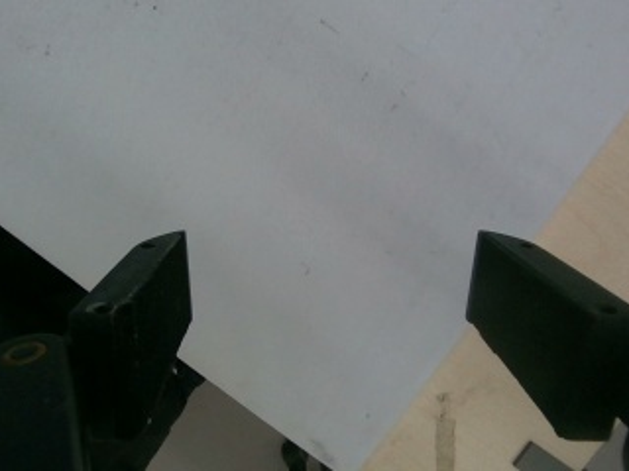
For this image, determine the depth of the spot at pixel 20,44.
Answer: 287 millimeters
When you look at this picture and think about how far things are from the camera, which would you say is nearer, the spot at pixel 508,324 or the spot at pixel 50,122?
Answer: The spot at pixel 508,324
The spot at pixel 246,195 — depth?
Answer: 280 millimeters
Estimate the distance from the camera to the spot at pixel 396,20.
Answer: 272 millimeters
